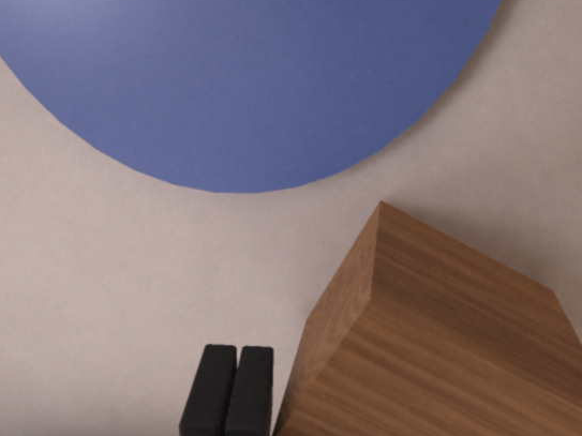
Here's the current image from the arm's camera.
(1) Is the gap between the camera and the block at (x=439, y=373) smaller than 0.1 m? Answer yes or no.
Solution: yes
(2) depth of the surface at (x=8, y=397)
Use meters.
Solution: It's roughly 0.135 m from the lens.
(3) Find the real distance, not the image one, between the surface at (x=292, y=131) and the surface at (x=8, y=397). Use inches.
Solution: Straight line: 4.7 in.
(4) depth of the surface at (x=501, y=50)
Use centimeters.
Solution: Maybe 7.2 cm.
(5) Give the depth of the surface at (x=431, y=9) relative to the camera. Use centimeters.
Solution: 6.9 cm or so.
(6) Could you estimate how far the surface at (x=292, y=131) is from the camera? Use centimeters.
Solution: It's roughly 8.1 cm from the lens.
